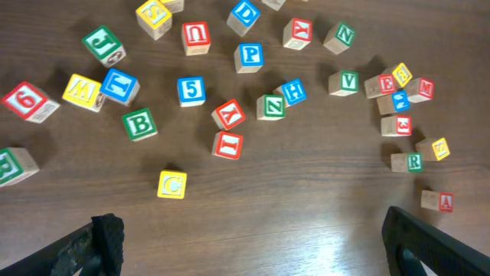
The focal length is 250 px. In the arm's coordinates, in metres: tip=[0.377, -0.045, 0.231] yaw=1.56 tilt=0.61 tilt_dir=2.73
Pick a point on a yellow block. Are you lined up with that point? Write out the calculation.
Yellow block: pixel (172, 179)
Going straight down, the gripper lands at: (195, 180)
Offset right in the picture: about -0.029 m
Offset up in the picture: about 0.005 m
Picture right, in the arm's axes = (cos(yaw), sin(yaw)) = (cos(1.56), sin(1.56)) = (0.011, 1.000)
Picture up, in the arm's axes = (-sin(yaw), cos(yaw)) = (-1.000, 0.011)
Move = offset right * picture right + offset up * picture up = -0.029 * (0.011, 1.000) + 0.005 * (-1.000, 0.011) = (-0.005, -0.029) m
New position = tip + move = (0.377, -0.045) + (-0.005, -0.029) = (0.372, -0.074) m
Distance to move = sqrt((-0.005)^2 + (-0.029)^2) = 0.029 m
Lined up (within 0.02 m)? 0.029 >= 0.02, so no
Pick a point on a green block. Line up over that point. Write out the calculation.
Green block: pixel (138, 121)
Going straight down, the gripper lands at: (195, 180)
Offset right in the picture: about -0.069 m
Offset up in the picture: about 0.070 m
Picture right, in the arm's axes = (cos(yaw), sin(yaw)) = (cos(1.56), sin(1.56)) = (0.011, 1.000)
Picture up, in the arm's axes = (-sin(yaw), cos(yaw)) = (-1.000, 0.011)
Move = offset right * picture right + offset up * picture up = -0.069 * (0.011, 1.000) + 0.070 * (-1.000, 0.011) = (-0.071, -0.068) m
New position = tip + move = (0.377, -0.045) + (-0.071, -0.068) = (0.306, -0.113) m
Distance to move = sqrt((-0.071)^2 + (-0.068)^2) = 0.098 m
Lined up to begin with (within 0.02 m)? 0.098 >= 0.02, so no
